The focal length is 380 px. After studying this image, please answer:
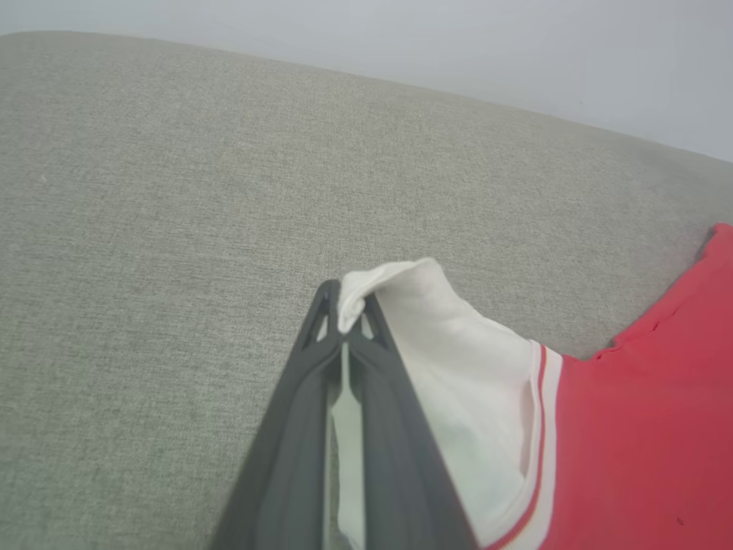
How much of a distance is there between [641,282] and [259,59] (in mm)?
419

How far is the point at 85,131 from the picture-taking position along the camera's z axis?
0.25 m

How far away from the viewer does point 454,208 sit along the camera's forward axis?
27.4 centimetres

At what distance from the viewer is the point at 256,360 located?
183 mm

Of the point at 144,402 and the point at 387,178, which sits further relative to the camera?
the point at 387,178

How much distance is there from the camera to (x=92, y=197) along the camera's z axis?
0.22 m

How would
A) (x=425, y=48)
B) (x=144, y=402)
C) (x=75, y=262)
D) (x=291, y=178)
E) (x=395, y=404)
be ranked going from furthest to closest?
(x=425, y=48) > (x=291, y=178) > (x=75, y=262) > (x=144, y=402) > (x=395, y=404)

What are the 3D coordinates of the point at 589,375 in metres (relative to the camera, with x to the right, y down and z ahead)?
(0.123, 0.055, 0.206)

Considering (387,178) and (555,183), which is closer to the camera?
(387,178)

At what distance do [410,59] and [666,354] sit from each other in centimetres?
50.7

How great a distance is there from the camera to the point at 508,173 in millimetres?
319

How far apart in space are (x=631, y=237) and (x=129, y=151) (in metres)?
0.38

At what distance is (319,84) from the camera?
37.3 cm

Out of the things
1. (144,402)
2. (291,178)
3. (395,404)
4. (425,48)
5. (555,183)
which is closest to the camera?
(395,404)

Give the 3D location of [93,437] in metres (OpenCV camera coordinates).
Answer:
(-0.114, 0.068, 0.153)

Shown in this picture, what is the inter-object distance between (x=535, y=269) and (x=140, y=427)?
24.1cm

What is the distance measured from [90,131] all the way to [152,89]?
0.07 meters

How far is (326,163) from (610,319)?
0.726 feet

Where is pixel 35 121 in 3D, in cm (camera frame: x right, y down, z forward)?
(-23.8, -11.1, 25.4)

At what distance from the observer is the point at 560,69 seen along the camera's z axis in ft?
1.84

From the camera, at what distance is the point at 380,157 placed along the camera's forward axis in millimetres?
296

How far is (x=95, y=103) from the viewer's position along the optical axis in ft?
0.91
